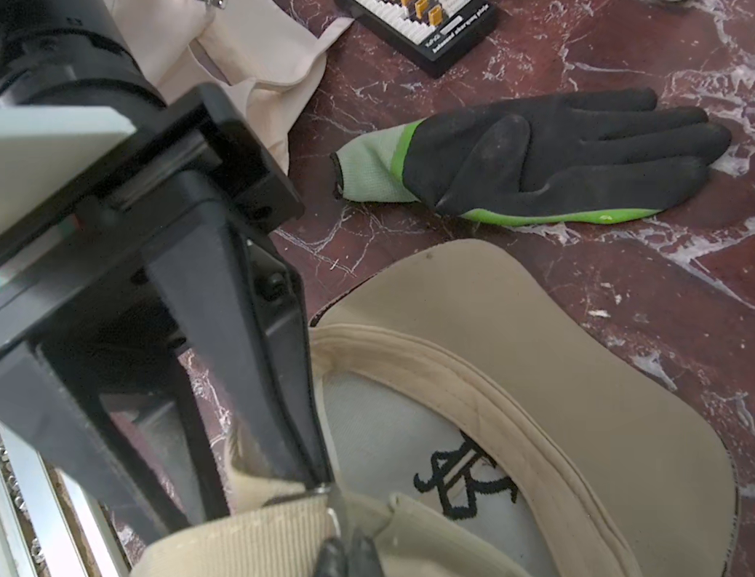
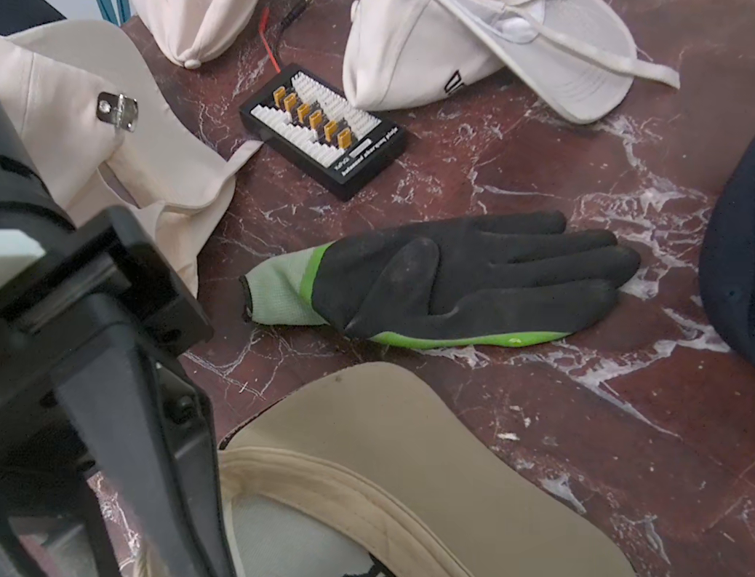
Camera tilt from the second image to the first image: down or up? down
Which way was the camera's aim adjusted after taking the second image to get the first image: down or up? down
